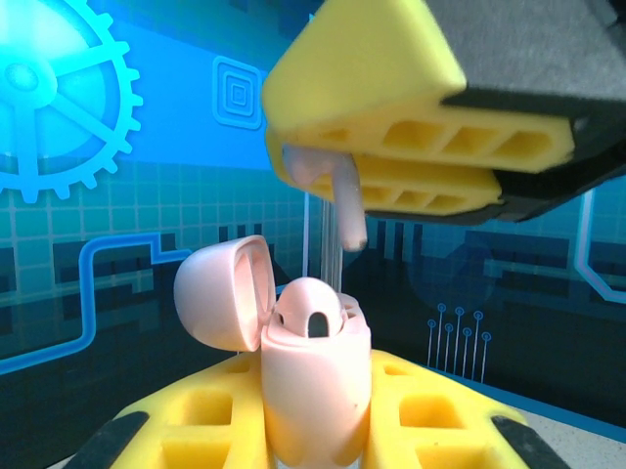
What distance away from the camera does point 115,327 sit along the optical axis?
1.801 feet

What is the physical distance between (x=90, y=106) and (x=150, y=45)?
0.439 feet

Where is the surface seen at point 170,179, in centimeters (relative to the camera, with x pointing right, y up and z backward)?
(-22.5, 8.6, -60.0)

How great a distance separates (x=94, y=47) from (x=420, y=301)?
0.726 meters

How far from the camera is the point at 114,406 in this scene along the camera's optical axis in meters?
0.555

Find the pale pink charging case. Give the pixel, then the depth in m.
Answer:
[318,382], 0.059 m

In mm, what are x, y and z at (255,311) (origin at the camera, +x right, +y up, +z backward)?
(-11, -15, -73)

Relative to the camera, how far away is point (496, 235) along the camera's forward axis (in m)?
0.714

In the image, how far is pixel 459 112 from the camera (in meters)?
0.065

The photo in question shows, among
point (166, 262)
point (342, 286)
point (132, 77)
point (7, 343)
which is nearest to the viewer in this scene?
point (7, 343)

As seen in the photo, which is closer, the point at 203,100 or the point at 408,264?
the point at 203,100

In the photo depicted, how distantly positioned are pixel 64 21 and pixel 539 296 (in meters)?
0.835

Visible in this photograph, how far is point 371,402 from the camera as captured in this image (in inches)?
2.53

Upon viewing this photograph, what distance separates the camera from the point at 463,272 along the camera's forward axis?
2.488 ft

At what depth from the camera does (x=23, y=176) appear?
0.449 meters

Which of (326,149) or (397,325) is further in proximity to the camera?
(397,325)

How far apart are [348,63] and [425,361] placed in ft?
2.777

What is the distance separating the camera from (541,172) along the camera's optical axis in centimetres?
10.4
